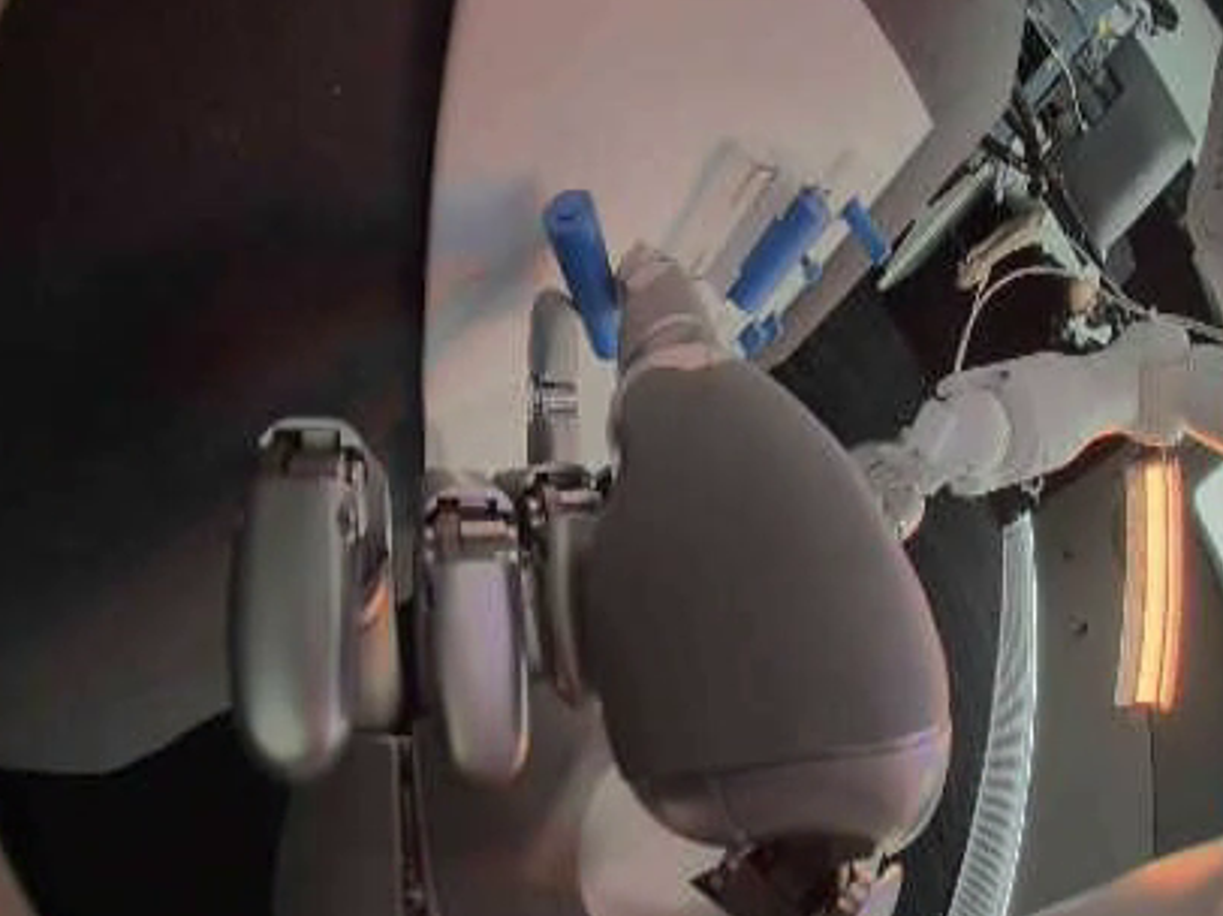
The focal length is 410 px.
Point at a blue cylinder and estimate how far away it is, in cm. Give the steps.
Location: (778, 251)
Endpoints: (734, 303), (821, 199)
Span in pixels = sqrt((821 - 734)**2 + (303 - 199)**2) = 136 px
Actual span ~ 6.1 cm
Distance from the camera = focal length * actual span / span in pixels = 410 * 6.1 / 136 = 18.4 cm
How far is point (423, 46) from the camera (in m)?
0.061
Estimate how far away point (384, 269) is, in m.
0.096
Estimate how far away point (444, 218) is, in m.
0.093
